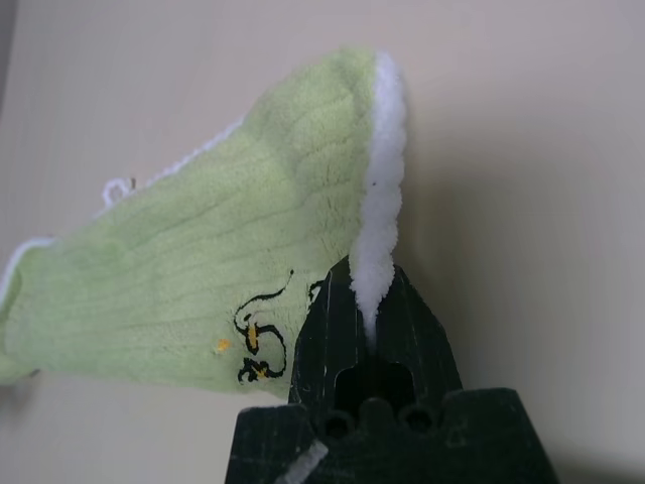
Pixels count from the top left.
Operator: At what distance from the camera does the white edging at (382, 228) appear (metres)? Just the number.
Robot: 0.111
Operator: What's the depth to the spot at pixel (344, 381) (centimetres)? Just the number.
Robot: 8.2
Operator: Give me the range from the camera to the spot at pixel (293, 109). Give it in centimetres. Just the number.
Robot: 15.0
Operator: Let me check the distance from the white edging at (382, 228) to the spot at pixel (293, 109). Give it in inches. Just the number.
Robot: 2.6
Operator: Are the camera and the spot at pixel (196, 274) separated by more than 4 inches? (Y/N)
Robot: Y
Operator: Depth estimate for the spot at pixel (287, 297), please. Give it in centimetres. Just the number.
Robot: 14.6
